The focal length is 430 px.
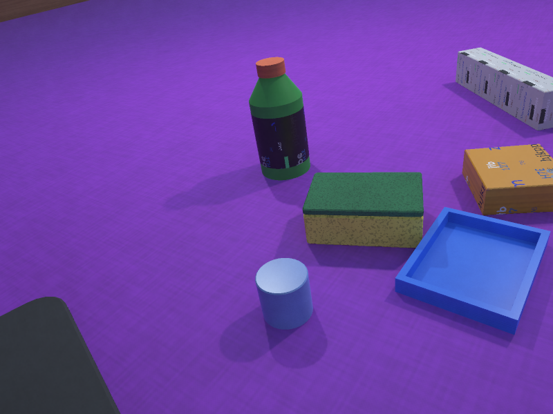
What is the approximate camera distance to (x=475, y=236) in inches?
14.22

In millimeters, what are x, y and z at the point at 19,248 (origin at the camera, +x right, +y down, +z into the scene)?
(-271, 44, 454)

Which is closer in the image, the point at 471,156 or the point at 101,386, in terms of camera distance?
the point at 101,386

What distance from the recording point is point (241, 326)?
1.050 ft

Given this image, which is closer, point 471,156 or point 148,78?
point 471,156

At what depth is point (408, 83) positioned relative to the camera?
0.699 metres

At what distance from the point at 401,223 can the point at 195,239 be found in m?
0.195

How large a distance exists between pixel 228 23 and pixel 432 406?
137.6cm

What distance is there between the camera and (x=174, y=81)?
0.911 meters

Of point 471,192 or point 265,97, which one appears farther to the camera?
point 265,97

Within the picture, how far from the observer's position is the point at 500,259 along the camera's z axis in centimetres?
33.5

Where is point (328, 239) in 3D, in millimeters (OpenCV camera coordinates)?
(46, 29, 380)

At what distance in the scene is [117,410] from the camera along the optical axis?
26.7 cm

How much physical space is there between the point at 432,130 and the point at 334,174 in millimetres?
205

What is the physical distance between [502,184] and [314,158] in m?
0.219

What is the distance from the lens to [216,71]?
932 millimetres

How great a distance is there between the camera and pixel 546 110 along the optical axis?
49.0cm
